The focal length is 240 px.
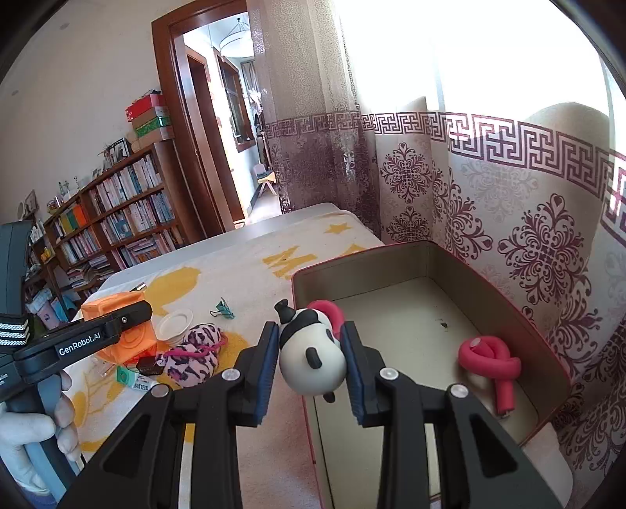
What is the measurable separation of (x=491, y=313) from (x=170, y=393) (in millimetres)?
243

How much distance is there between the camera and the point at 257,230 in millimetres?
605

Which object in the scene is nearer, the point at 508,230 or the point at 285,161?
the point at 508,230

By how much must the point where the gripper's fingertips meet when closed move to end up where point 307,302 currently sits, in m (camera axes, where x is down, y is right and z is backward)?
(0.004, -0.002, -0.153)

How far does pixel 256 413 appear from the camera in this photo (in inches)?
2.58

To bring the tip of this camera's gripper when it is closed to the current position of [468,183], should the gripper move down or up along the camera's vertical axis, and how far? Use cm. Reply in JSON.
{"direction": "up", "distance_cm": 13.0}

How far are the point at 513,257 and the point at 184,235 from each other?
5.191 ft

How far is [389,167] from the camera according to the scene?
494mm

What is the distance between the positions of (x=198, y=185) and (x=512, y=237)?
5.350 feet

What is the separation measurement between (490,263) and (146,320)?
14.79 inches

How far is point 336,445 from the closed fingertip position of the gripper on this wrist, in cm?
10.3

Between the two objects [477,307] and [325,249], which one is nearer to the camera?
[477,307]

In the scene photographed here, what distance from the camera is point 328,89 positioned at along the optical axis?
48.5 cm

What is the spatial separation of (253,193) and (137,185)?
2.279 m

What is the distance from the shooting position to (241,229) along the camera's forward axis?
25.30 inches

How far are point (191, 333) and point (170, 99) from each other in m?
1.568

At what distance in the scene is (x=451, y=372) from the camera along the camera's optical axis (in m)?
0.173

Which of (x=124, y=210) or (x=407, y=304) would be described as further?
(x=124, y=210)

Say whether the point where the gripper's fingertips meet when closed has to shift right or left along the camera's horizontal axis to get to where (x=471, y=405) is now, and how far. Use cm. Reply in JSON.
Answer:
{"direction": "right", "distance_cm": 5.1}

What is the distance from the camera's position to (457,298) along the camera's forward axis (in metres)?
0.230

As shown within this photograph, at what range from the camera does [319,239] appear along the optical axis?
1.509ft

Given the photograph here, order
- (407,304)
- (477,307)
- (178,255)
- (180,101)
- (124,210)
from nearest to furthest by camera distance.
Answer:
(477,307)
(407,304)
(178,255)
(180,101)
(124,210)

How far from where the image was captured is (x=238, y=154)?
9.294 ft

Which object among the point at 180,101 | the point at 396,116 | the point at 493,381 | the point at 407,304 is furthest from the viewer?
the point at 180,101

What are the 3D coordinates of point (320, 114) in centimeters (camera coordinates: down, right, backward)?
(-39.7, 3.3, -53.5)

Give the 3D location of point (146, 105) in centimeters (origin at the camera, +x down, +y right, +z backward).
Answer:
(-94.9, -94.7, -92.9)

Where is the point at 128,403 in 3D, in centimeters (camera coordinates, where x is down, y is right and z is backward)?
(16.9, -22.3, -19.8)
